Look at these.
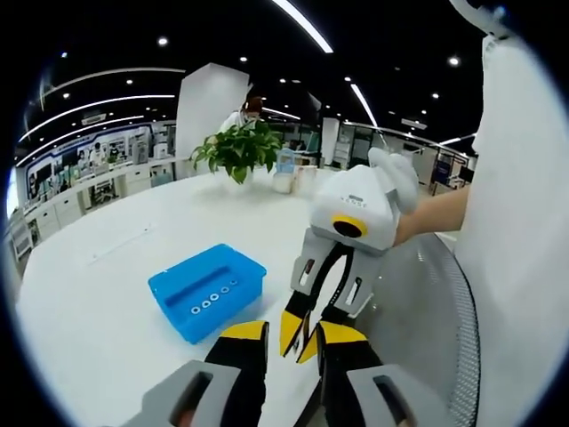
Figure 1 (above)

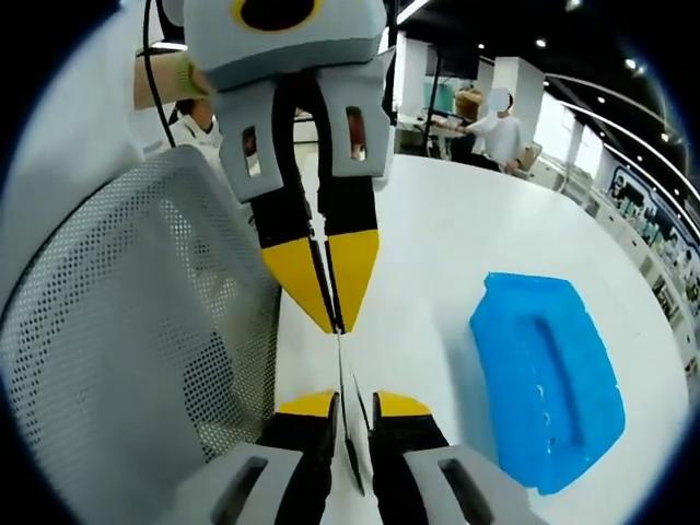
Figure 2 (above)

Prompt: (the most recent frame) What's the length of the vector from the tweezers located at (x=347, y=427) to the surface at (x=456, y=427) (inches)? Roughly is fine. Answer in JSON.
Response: {"estimate_in": 3}

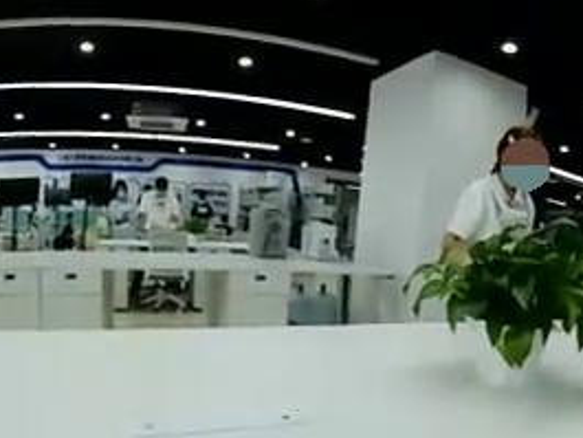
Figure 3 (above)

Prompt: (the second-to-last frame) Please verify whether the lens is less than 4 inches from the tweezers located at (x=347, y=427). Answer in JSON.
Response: {"estimate": false}

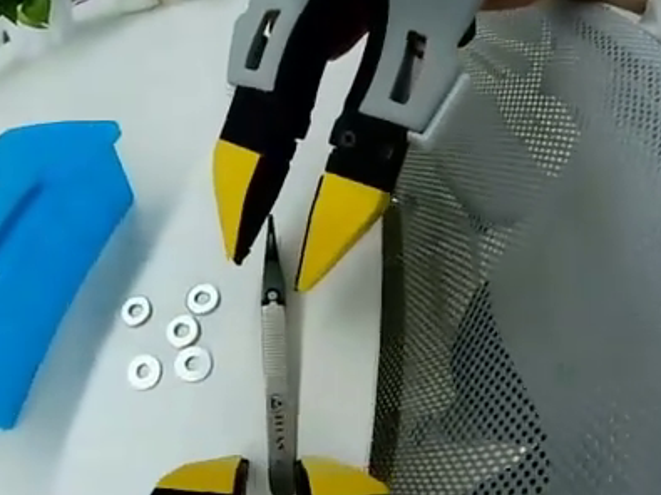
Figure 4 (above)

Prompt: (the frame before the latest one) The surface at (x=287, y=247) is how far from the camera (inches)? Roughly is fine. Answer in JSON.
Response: {"estimate_in": 132}

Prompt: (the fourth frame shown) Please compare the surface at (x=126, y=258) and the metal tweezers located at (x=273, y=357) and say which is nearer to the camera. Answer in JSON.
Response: {"estimate": "metal tweezers located at (x=273, y=357)"}

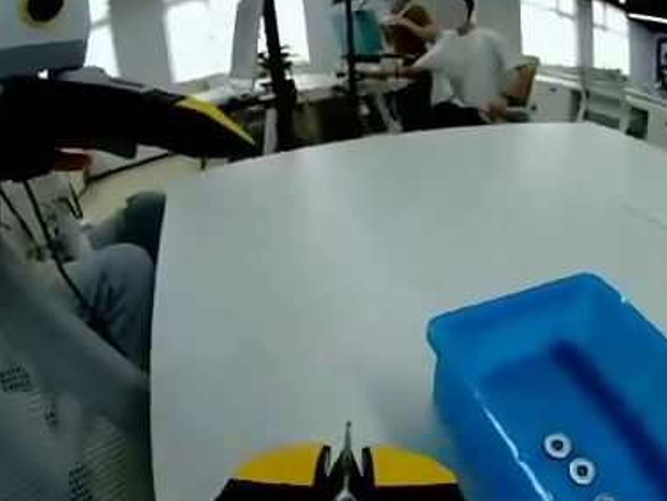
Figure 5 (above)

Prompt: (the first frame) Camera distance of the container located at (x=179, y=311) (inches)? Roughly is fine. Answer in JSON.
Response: {"estimate_in": 9}

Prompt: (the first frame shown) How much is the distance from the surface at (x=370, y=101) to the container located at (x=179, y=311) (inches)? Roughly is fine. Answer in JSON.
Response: {"estimate_in": 195}

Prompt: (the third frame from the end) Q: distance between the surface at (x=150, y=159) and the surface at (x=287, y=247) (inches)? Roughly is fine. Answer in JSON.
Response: {"estimate_in": 111}

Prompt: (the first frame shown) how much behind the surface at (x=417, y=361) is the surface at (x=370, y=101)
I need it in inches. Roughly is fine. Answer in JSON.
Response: {"estimate_in": 131}

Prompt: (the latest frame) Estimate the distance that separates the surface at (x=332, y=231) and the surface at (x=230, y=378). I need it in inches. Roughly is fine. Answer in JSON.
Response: {"estimate_in": 8}

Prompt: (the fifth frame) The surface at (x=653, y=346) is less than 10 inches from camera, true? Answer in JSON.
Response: {"estimate": true}

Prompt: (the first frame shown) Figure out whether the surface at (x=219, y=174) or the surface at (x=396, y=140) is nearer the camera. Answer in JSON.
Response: {"estimate": "surface at (x=219, y=174)"}

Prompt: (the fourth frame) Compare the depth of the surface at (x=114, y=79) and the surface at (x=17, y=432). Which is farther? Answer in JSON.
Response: {"estimate": "surface at (x=114, y=79)"}

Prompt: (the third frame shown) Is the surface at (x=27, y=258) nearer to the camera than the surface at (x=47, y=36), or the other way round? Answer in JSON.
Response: {"estimate": "surface at (x=27, y=258)"}

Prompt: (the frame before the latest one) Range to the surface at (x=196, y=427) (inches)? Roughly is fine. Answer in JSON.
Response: {"estimate_in": 5}

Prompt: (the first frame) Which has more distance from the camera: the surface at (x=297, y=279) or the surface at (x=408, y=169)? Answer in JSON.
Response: {"estimate": "surface at (x=297, y=279)"}

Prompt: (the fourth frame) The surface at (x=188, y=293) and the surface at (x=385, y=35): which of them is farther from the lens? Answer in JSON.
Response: {"estimate": "surface at (x=188, y=293)"}

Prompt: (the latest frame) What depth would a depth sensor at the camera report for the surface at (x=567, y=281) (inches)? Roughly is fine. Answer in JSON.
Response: {"estimate_in": 7}

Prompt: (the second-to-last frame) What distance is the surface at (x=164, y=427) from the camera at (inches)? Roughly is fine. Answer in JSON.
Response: {"estimate_in": 5}

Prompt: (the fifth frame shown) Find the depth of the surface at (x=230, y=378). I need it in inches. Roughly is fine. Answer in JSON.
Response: {"estimate_in": 9}

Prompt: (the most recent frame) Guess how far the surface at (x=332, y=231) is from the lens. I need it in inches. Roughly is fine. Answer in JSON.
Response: {"estimate_in": 15}

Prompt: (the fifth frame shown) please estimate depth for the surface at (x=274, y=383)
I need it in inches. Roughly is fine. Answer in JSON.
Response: {"estimate_in": 8}

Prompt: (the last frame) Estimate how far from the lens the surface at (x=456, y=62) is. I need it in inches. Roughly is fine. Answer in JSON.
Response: {"estimate_in": 67}

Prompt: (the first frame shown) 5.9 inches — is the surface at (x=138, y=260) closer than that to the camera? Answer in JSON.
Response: {"estimate": false}

